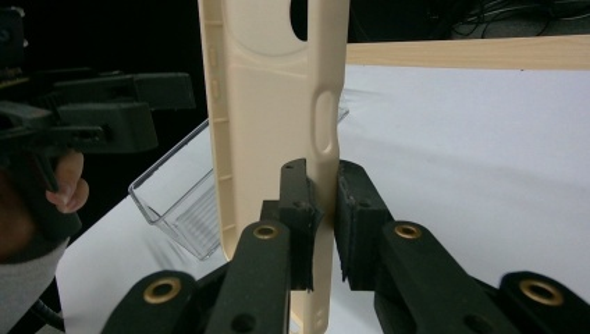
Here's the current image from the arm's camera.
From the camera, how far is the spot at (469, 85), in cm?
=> approx. 32.3 centimetres
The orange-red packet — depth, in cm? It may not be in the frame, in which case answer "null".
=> null
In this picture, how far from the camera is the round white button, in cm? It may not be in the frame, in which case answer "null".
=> null
